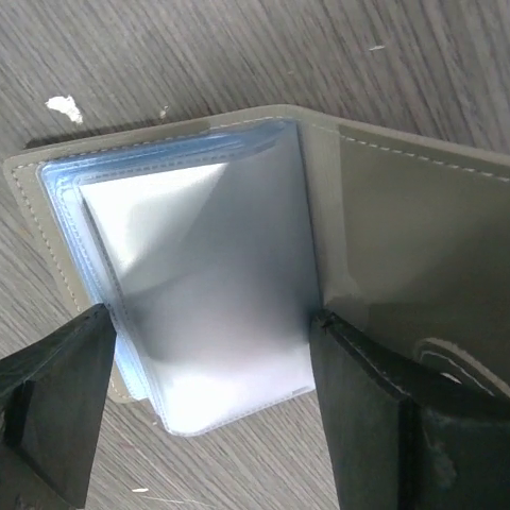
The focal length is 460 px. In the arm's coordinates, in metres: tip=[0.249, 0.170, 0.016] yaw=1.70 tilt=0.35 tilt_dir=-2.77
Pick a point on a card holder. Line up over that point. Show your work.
Card holder: pixel (465, 233)
Where the gripper would land: (211, 316)
Error right in the picture: about 0.050 m
Error up in the picture: about 0.055 m
Picture right, in the arm's axes = (cos(yaw), sin(yaw)) = (cos(1.70), sin(1.70)) = (-0.129, 0.992)
Picture up, in the arm's axes = (-sin(yaw), cos(yaw)) = (-0.992, -0.129)
Move = error right * picture right + error up * picture up = 0.050 * (-0.129, 0.992) + 0.055 * (-0.992, -0.129) = (-0.061, 0.043) m
Goal = tip + move = (0.249, 0.170) + (-0.061, 0.043) = (0.188, 0.213) m
Distance to move = sqrt((-0.061)^2 + 0.043^2) = 0.075 m
Lined up before the move (within 0.02 m)? 0.075 >= 0.02, so no
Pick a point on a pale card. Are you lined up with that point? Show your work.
Pale card: pixel (179, 233)
Where the gripper would land: (211, 316)
Error right in the picture: about -0.008 m
Error up in the picture: about 0.035 m
Picture right, in the arm's axes = (cos(yaw), sin(yaw)) = (cos(1.70), sin(1.70)) = (-0.129, 0.992)
Picture up, in the arm's axes = (-sin(yaw), cos(yaw)) = (-0.992, -0.129)
Move = error right * picture right + error up * picture up = -0.008 * (-0.129, 0.992) + 0.035 * (-0.992, -0.129) = (-0.034, -0.012) m
Goal = tip + move = (0.249, 0.170) + (-0.034, -0.012) = (0.215, 0.158) m
Distance to move = sqrt((-0.034)^2 + (-0.012)^2) = 0.036 m
Lined up (within 0.02 m)? 0.036 >= 0.02, so no
